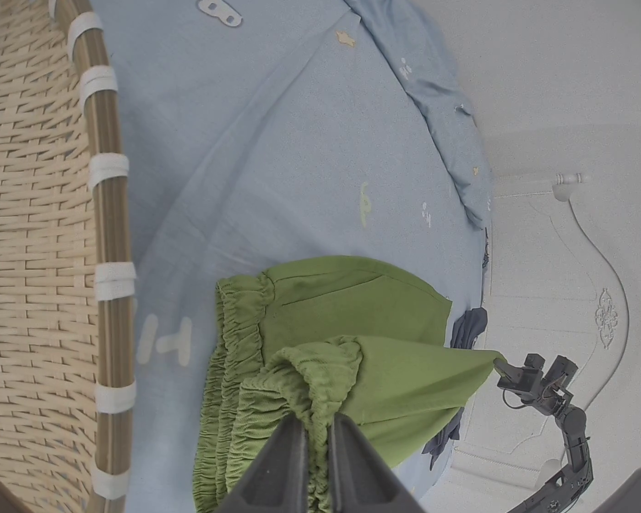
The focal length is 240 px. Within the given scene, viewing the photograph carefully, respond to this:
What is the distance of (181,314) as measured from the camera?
0.116m

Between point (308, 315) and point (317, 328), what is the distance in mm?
14

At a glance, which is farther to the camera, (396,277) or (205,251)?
(396,277)

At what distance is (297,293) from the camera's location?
165mm

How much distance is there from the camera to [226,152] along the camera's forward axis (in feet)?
0.472

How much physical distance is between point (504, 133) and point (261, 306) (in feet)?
6.250

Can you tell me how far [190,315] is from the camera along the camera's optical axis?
120mm

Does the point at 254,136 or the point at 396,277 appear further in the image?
the point at 396,277

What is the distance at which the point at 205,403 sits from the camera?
0.115m

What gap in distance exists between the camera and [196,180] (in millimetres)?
129

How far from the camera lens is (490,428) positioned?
639 mm

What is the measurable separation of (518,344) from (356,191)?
38.53 inches

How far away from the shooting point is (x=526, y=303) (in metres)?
0.782

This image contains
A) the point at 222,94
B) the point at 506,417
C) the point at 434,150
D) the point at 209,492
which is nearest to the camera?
the point at 209,492

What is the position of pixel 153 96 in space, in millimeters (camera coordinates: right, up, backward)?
(-96, 98, -109)

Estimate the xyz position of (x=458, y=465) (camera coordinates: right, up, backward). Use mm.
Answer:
(555, -797, -629)

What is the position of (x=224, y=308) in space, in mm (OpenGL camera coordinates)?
(-55, -29, -127)

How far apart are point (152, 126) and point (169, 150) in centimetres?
1.8

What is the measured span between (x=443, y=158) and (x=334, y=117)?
1.447 feet

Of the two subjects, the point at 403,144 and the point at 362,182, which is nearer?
the point at 362,182

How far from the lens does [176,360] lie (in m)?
0.111

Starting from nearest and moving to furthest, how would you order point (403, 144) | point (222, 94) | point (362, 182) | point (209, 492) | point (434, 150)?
point (209, 492)
point (222, 94)
point (362, 182)
point (403, 144)
point (434, 150)

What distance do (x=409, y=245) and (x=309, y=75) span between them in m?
0.256
